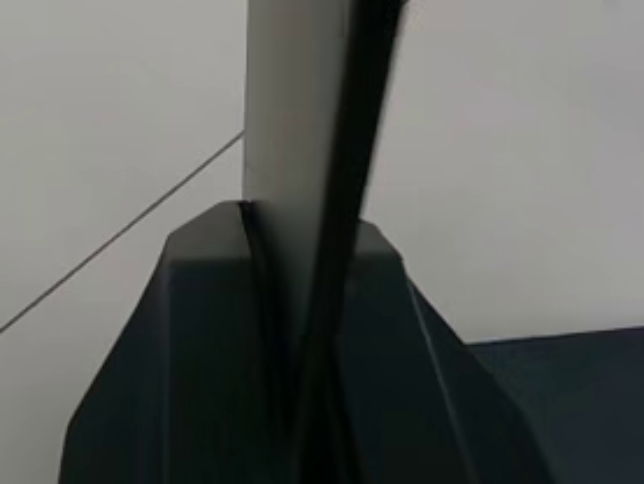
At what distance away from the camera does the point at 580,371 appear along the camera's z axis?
172 millimetres

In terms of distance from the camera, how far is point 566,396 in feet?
0.554

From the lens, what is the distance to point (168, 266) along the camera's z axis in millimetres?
75

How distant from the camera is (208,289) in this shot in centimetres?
7.3

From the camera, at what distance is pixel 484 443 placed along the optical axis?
0.067 meters

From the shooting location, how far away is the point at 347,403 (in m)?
0.065

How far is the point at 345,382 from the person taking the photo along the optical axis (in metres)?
0.066

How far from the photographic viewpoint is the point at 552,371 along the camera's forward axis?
0.562 ft
